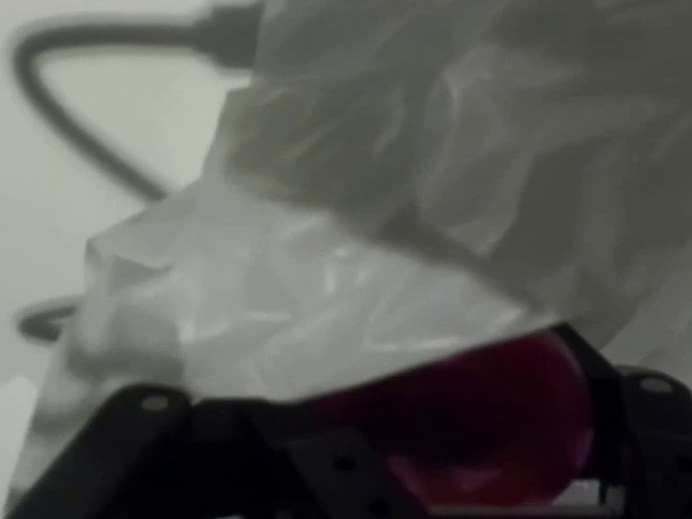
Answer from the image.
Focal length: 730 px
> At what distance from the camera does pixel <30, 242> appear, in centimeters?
19.0 cm.
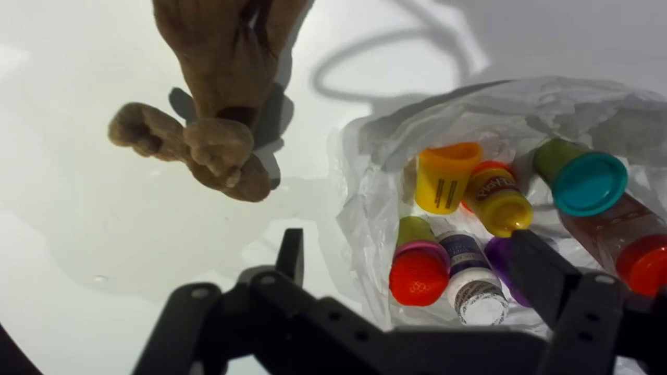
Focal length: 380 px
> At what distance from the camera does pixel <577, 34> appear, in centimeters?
28.7 cm.
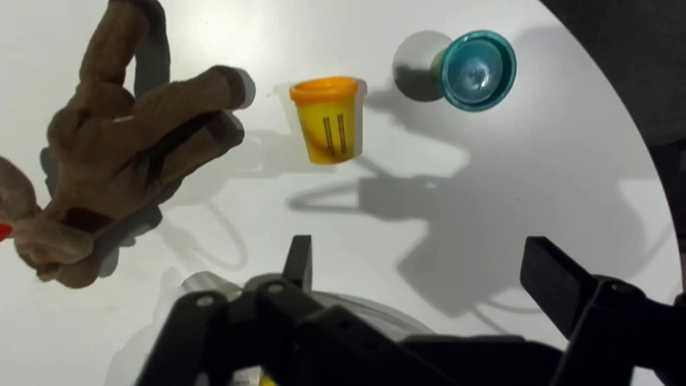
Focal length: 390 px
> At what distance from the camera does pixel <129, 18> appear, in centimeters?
26.4 cm.
